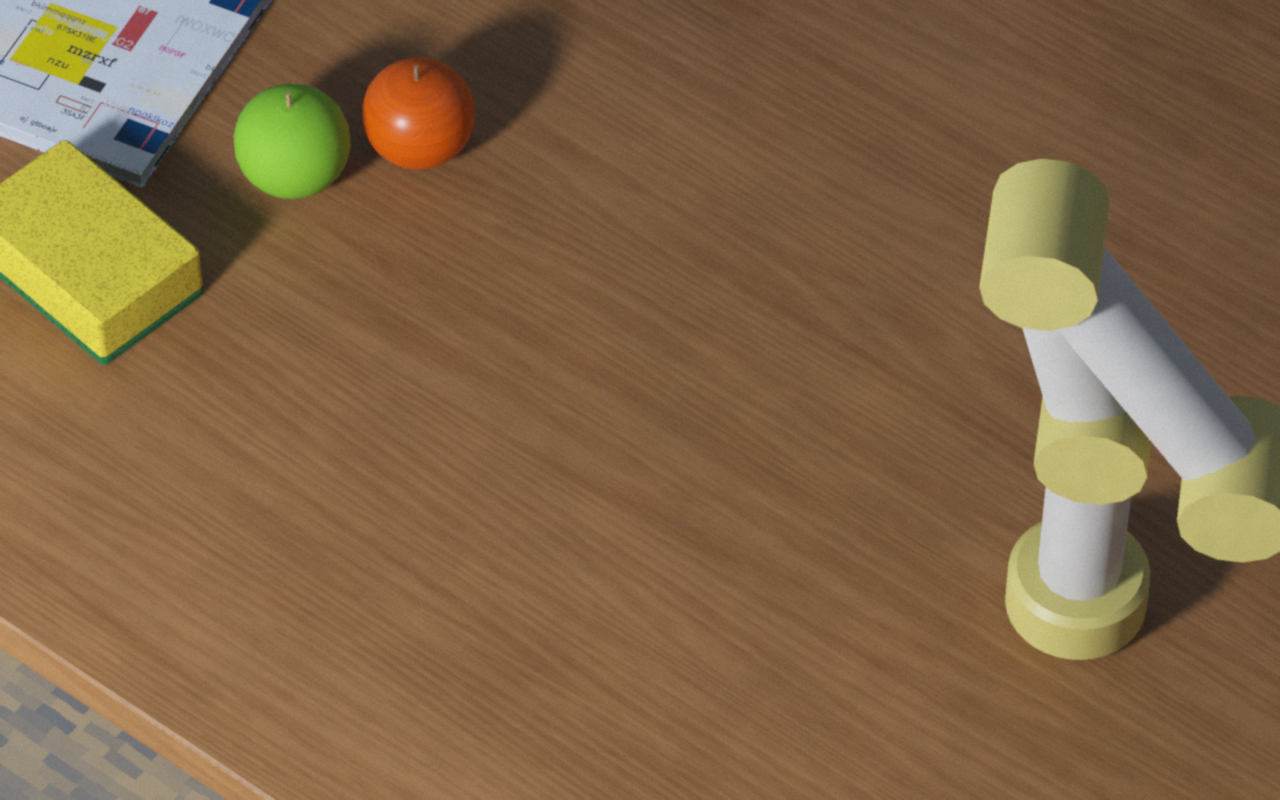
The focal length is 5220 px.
Distance of the sponge near 92,253 from the lens in feet? 9.2 ft
What's the range from the camera to point 23,7 in feet? 9.6 ft
Say the depth of point 56,43. Answer in feet. 9.6 ft
Looking at this photo, what's the depth of point 242,150 in feet? 9.3 ft
Find the depth of point 86,147. Answer in feet. 9.4 ft
